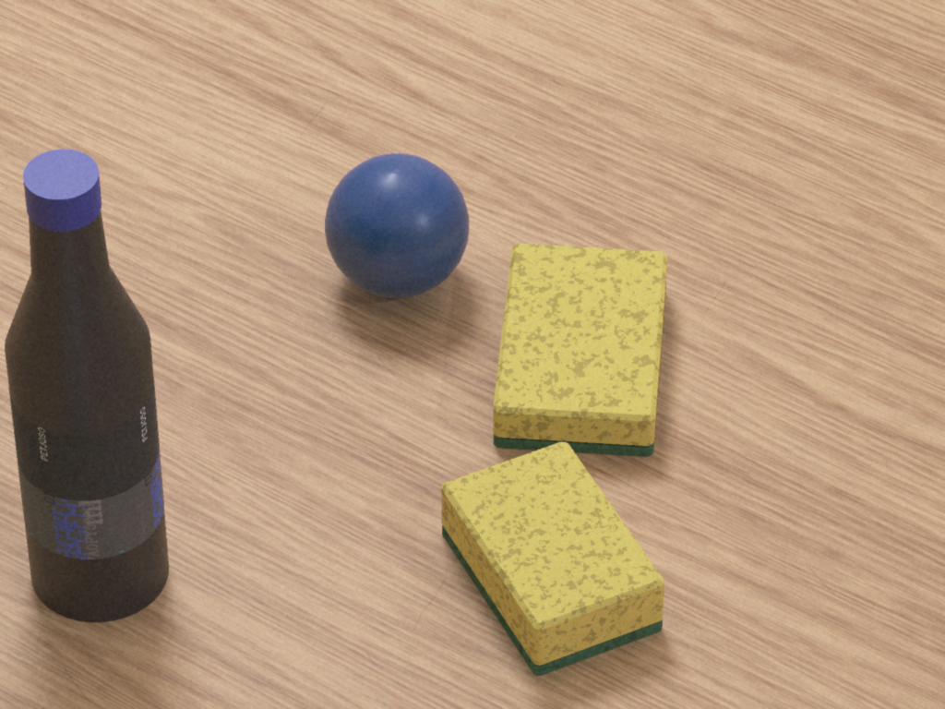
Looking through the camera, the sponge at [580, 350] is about 1.8 meters away.
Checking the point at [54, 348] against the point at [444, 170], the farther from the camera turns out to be the point at [444, 170].
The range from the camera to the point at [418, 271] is 1.9 meters.
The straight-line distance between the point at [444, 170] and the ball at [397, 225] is 0.1 meters.
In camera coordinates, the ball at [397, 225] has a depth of 1.9 meters.
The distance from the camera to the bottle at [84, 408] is 1.7 meters.
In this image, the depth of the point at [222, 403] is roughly 1.9 meters.
